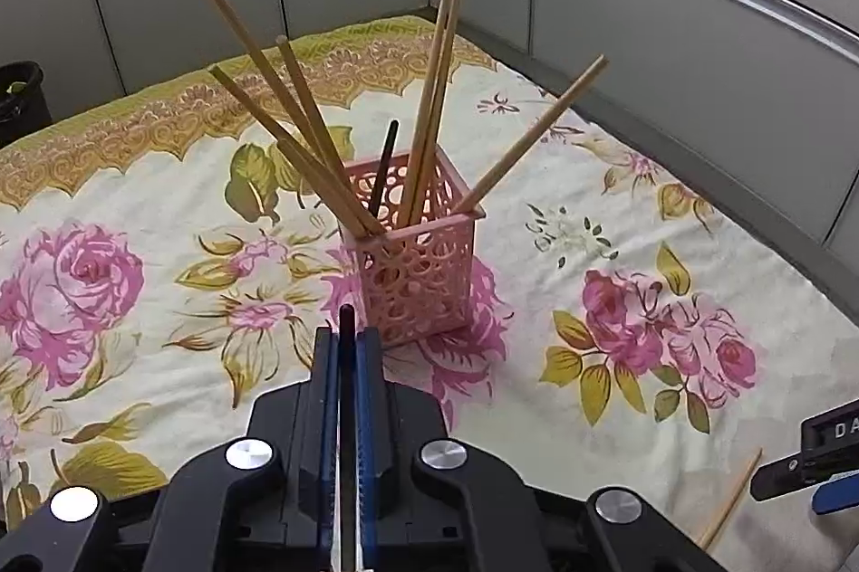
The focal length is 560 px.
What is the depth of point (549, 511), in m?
0.072
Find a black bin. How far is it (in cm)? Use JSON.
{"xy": [15, 113], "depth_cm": 78.6}
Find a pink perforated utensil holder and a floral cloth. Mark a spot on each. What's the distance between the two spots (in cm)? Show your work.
Pink perforated utensil holder: pixel (408, 276), depth ~ 31.8 cm
Floral cloth: pixel (161, 272), depth ~ 42.4 cm
Difference across the image ~ 18.3 cm
Depth difference = 42.4 - 31.8 = 10.6 cm
Distance = sqrt(difference across the image**2 + depth difference**2) = sqrt(18.3**2 + 10.6**2) = 21.1 cm
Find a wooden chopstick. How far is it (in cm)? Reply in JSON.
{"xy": [478, 191], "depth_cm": 28.9}
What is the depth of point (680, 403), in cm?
29.0
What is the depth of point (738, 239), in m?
0.383
